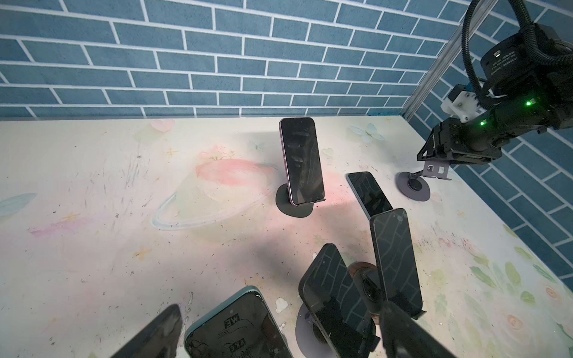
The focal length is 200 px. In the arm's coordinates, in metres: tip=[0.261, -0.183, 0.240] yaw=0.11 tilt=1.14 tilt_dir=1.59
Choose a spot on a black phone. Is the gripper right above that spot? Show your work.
Black phone: pixel (329, 292)
Going straight down, the gripper lands at: (251, 338)
Error right in the image ≈ 0.084 m
Error up in the image ≈ 0.040 m
Image right, in the arm's axes = (cos(yaw), sin(yaw)) = (cos(0.11), sin(0.11)) = (0.994, 0.110)
Image up, in the arm's axes = (-sin(yaw), cos(yaw)) = (-0.110, 0.994)
Move = error right × image right + error up × image up = 0.084 × (0.994, 0.110) + 0.040 × (-0.110, 0.994) = (0.079, 0.049) m
New position = tip + move = (0.261, -0.183) + (0.079, 0.049) = (0.340, -0.134) m
Length of the move = √(0.079² + 0.049²) = 0.093 m
Lined up (within 0.02 m)? 0.093 ≥ 0.02, so no
